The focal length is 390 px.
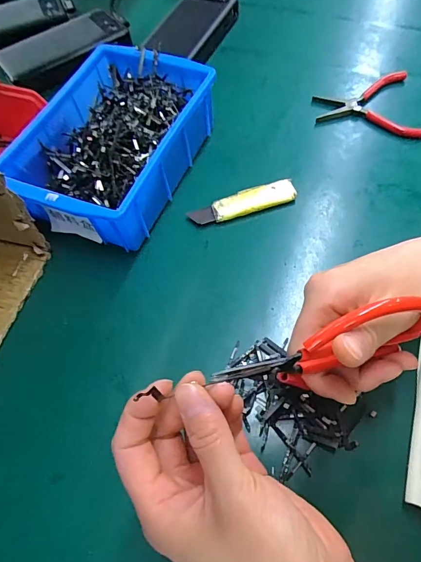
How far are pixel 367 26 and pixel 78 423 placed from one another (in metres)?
0.59

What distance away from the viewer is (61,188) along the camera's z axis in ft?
1.28

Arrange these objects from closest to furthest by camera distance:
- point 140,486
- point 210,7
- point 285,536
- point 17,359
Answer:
point 285,536
point 140,486
point 17,359
point 210,7

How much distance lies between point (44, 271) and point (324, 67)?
0.41m

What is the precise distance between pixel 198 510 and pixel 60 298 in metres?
0.24

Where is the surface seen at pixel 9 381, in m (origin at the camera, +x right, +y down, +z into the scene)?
(-0.159, 0.080, 0.322)

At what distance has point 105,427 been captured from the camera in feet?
0.98

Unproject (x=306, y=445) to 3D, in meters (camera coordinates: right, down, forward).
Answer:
(0.069, 0.118, 0.271)

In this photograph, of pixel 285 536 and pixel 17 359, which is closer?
pixel 285 536

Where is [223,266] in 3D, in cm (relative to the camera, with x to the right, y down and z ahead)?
(1.2, -1.3, 35.6)

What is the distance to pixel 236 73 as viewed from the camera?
0.50m

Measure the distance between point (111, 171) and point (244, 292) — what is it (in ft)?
0.55

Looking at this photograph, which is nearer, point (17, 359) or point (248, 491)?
point (248, 491)

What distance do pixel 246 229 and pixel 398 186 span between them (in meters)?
0.16

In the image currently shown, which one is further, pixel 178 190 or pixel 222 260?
pixel 178 190

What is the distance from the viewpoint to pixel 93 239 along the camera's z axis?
37.9cm

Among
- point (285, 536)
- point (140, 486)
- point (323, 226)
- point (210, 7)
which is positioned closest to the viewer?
point (285, 536)

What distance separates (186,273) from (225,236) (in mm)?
53

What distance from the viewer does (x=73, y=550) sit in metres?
0.27

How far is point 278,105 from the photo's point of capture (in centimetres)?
45.4

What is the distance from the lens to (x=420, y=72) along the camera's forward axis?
0.46 m

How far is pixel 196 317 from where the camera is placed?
1.088 feet

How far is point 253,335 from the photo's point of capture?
0.32 meters
